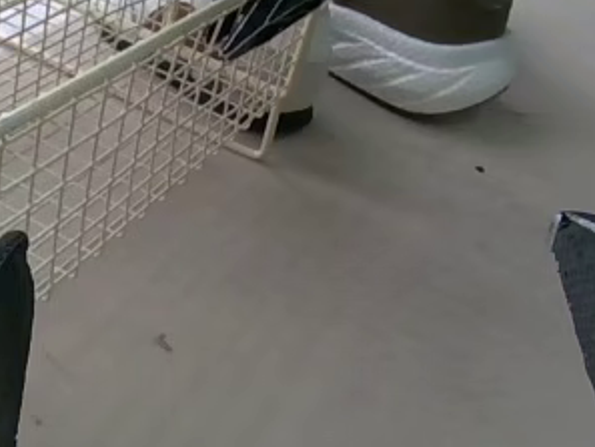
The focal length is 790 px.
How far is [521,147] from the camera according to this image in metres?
0.428

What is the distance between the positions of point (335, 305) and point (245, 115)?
0.115m

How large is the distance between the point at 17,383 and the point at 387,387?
7.58 inches

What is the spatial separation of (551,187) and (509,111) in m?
0.072

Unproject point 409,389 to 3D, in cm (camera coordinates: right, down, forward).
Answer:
(3.7, 5.5, 26.9)

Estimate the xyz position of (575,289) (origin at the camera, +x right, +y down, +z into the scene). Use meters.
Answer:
(0.033, 0.008, 0.098)

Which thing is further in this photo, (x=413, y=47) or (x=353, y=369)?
(x=413, y=47)

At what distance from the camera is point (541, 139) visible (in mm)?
440

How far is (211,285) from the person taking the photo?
0.929 feet

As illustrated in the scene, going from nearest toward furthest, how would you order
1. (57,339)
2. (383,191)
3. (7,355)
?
(7,355)
(57,339)
(383,191)

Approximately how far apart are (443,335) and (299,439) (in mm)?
80

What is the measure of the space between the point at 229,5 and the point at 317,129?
4.98 inches

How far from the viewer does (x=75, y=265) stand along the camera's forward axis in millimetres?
268

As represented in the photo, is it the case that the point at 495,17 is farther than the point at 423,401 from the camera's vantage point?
Yes

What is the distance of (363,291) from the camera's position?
303 mm

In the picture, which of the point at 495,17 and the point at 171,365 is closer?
the point at 171,365

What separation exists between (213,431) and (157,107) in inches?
6.85

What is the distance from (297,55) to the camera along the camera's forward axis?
1.149 ft

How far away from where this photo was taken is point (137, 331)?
0.257 meters

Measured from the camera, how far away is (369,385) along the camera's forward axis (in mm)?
265

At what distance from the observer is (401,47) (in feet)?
1.405

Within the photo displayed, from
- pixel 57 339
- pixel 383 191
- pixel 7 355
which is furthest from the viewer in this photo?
pixel 383 191

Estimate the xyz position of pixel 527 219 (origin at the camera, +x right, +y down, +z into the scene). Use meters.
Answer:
(0.105, -0.002, 0.374)
